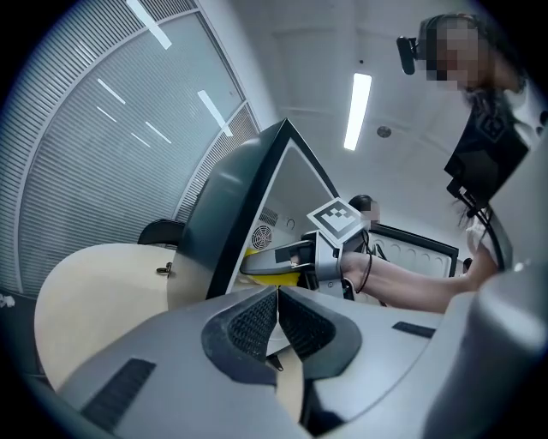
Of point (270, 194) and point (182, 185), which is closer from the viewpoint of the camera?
point (270, 194)

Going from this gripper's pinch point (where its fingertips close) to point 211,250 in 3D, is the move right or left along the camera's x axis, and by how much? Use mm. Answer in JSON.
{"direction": "left", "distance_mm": 90}

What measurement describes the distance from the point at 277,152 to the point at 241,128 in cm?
157.7

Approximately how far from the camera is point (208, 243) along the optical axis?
0.173 metres

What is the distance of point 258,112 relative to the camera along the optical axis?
1.462 metres

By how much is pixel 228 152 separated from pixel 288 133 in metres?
1.396

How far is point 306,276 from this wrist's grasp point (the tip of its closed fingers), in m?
0.089

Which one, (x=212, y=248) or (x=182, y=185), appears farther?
(x=182, y=185)

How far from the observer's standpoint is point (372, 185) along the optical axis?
2.405 metres

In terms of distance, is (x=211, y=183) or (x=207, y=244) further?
(x=211, y=183)

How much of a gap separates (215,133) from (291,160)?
129.1cm

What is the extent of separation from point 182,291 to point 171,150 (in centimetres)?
109.6

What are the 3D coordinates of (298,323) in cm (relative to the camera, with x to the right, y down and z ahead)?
(1.7, 7.3, 7.7)

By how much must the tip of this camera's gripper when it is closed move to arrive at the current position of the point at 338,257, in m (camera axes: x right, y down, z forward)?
(0.067, -0.010, 0.029)

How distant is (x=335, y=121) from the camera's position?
1827mm

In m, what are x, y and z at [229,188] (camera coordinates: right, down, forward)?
(-0.071, -0.051, 0.195)

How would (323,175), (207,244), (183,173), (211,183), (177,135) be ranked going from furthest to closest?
(183,173) → (177,135) → (211,183) → (323,175) → (207,244)

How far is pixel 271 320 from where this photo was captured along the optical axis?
3.67 inches

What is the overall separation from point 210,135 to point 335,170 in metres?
2.603

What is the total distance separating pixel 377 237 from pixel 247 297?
1.476 ft

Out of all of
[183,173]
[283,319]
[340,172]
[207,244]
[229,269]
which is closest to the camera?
[283,319]

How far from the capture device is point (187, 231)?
0.317 meters

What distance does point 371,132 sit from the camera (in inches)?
68.09

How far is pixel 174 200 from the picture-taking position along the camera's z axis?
3.083 ft

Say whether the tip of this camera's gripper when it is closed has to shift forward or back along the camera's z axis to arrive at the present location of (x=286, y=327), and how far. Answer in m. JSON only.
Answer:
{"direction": "back", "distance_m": 0.020}

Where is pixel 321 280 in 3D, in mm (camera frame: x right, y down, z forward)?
(57, 74, 145)

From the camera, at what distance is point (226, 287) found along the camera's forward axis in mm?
140
